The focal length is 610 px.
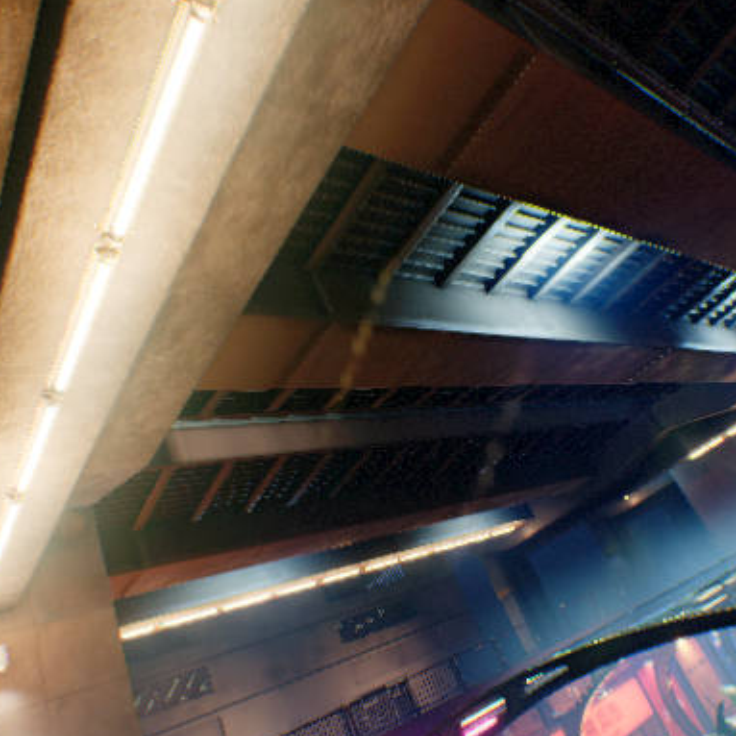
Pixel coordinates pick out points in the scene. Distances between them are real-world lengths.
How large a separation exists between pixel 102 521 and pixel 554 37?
53.9 ft

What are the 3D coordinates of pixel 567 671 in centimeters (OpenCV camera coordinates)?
(452, 685, 1323)

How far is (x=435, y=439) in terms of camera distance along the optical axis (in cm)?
2297

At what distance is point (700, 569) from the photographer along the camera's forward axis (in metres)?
35.0

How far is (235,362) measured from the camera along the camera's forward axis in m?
11.1

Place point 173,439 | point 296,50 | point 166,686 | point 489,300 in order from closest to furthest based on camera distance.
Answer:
point 296,50 → point 489,300 → point 173,439 → point 166,686

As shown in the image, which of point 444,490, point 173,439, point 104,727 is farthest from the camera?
point 444,490

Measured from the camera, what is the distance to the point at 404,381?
14324 mm

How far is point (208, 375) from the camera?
36.5 feet

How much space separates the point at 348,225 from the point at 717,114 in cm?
821

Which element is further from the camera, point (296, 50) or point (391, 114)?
point (391, 114)

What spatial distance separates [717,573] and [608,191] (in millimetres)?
12689

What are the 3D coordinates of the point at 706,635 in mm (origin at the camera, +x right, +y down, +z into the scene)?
(18245, 14407, 31115)

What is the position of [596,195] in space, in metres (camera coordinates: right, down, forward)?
(4.17, -3.11, 10.95)

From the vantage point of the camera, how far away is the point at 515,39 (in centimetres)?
757

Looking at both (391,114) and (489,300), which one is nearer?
(391,114)

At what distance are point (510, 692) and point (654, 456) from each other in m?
22.4

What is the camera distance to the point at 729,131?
42.0 feet

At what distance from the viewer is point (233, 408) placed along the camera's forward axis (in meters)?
15.8

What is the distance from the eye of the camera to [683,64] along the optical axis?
11.3 meters

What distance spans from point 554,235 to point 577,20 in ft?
20.0

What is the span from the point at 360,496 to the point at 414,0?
65.5ft
